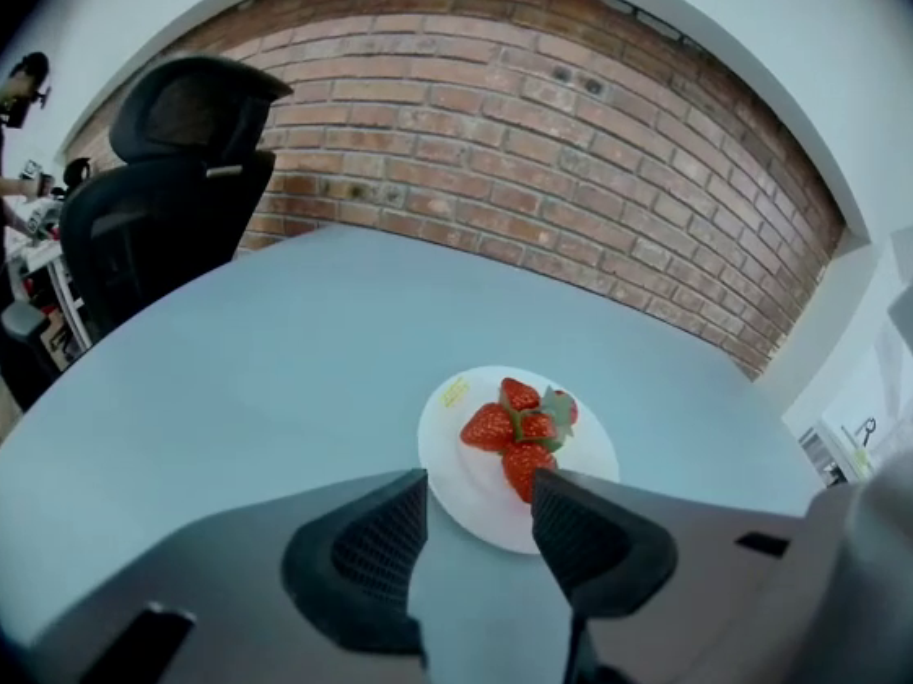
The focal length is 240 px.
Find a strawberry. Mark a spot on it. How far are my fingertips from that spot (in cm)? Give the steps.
Where the fingertips would meet: pixel (501, 468), depth ≈ 11.0 cm
Strawberry: pixel (521, 461), depth ≈ 13.6 cm
Ahead = object depth − fingertip depth = 13.6 − 11.0 = 2.6 cm
Right of the fingertips ≈ 1.3 cm
Down from the fingertips ≈ 0.8 cm
Distance = √(ahead² + right² + down²) = √(2.6² + 1.3² + 0.8²) = 3.0 cm
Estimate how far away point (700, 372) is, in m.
0.410
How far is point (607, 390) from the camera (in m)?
0.271
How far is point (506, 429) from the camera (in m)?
0.146
